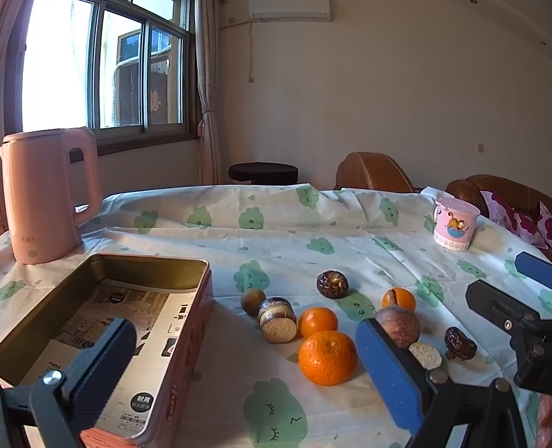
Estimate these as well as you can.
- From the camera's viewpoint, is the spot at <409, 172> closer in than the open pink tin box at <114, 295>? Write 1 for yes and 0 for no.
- 0
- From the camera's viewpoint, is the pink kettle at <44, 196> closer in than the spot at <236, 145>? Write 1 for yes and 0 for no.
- 1
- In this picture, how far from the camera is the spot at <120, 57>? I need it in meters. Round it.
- 1.30 m
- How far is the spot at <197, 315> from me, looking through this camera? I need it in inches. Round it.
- 8 in
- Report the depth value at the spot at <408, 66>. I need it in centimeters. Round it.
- 206 cm
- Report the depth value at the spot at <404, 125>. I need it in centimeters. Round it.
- 227 cm
